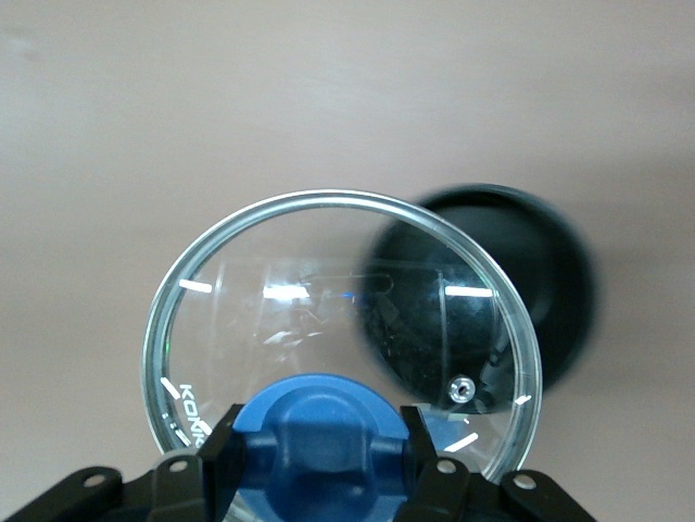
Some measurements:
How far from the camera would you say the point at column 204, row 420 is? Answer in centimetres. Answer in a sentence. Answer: The distance between the lens and the point at column 204, row 420 is 20.6 cm.
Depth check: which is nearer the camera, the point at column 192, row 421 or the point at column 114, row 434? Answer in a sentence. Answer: Out of the point at column 192, row 421 and the point at column 114, row 434, closest to the camera is the point at column 192, row 421.
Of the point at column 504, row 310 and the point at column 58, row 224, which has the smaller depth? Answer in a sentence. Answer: Of the point at column 58, row 224 and the point at column 504, row 310, the one nearer the lens is the point at column 504, row 310.
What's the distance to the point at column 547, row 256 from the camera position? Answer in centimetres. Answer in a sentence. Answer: The point at column 547, row 256 is at a depth of 33.2 cm.
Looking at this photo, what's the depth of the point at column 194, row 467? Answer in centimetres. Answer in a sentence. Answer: In this image, the depth of the point at column 194, row 467 is roughly 11.1 cm.
